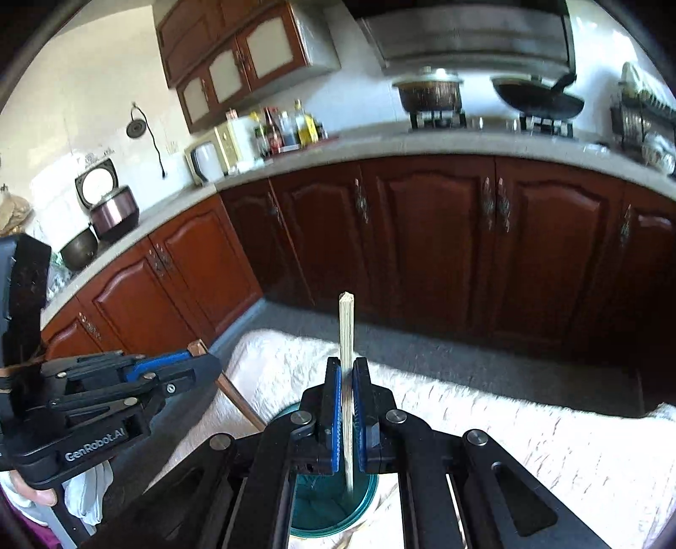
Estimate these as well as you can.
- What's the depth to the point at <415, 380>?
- 30.1 centimetres
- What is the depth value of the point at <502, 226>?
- 60.1 centimetres
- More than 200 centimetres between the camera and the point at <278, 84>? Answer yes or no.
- No
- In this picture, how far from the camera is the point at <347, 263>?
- 100.2 centimetres
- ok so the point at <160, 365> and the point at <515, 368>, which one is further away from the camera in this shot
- The point at <515, 368>
